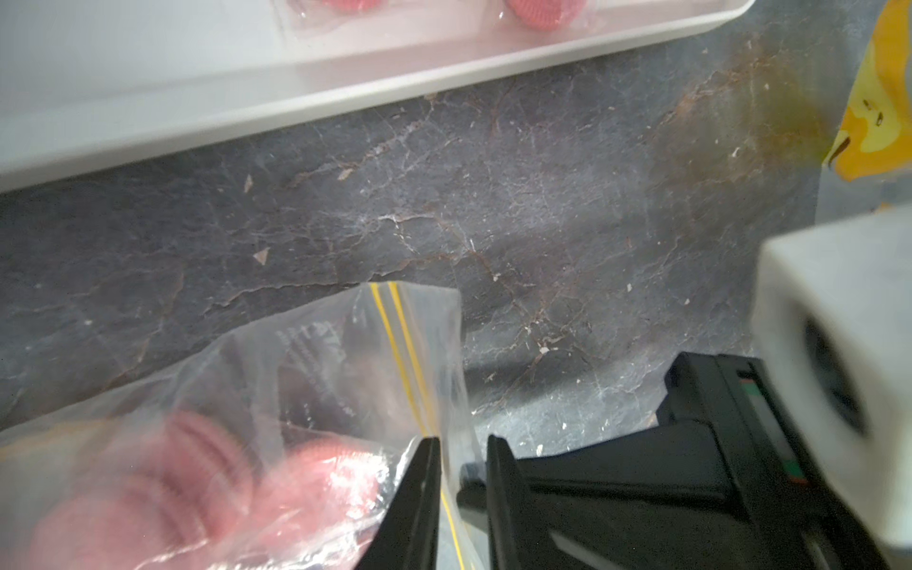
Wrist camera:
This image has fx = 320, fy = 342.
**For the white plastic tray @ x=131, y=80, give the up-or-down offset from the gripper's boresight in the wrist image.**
9 cm up.

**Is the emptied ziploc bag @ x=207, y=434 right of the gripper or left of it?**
Left.

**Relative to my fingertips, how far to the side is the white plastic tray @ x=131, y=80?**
10 cm left.

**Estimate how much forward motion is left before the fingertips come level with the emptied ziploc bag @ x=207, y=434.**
Roughly 1 cm.

